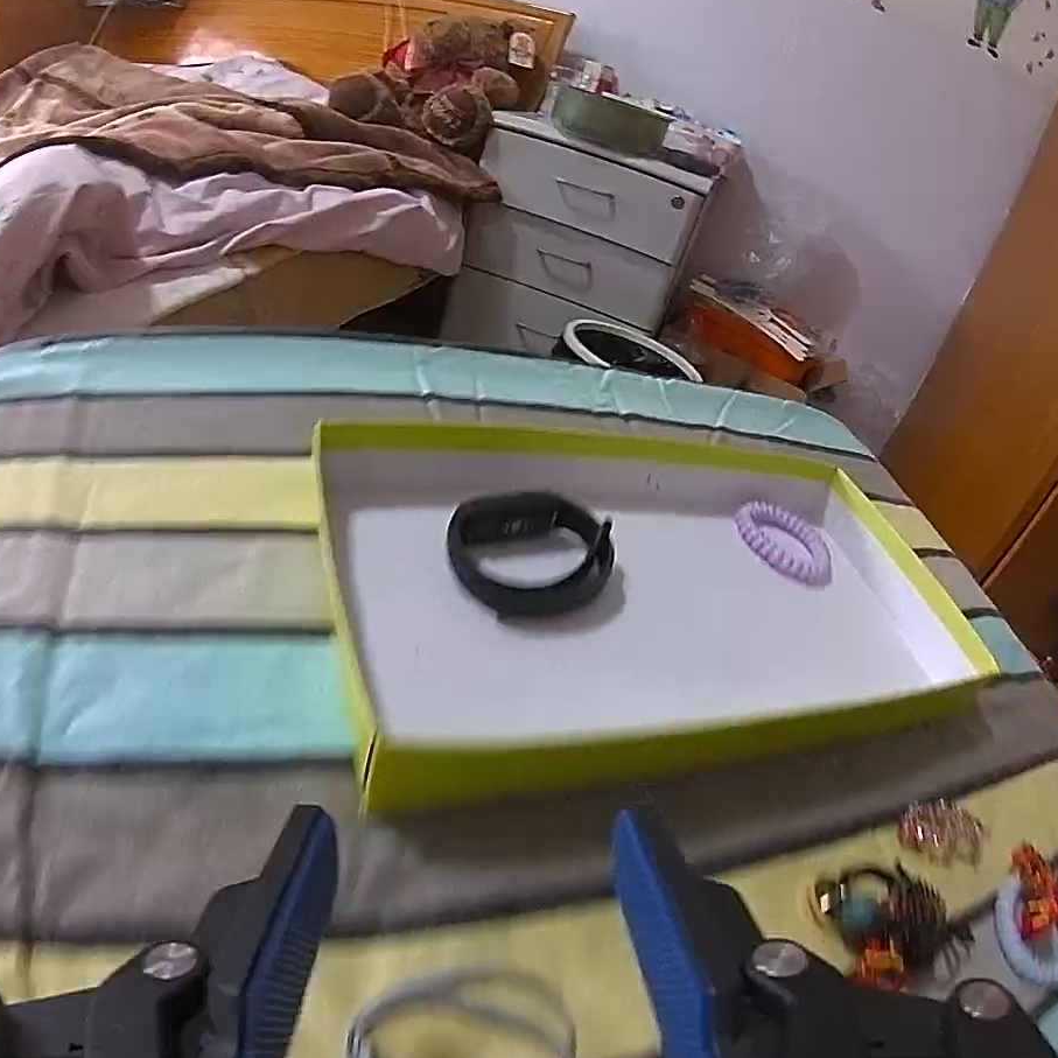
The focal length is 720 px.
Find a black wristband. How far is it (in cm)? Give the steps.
Location: (498, 518)
Opposite edges: (448, 555), (614, 555)
Apparent size = 614 - 448 = 166 px
Real size ~ 6.4 cm
Depth = focal length * real size / apparent size = 720 * 6.4 / 166 = 27.8 cm
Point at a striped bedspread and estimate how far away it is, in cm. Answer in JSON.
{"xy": [70, 707], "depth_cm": 18.7}
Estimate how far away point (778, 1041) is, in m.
0.064
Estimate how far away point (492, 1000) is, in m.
0.165
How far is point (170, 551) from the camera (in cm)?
24.3
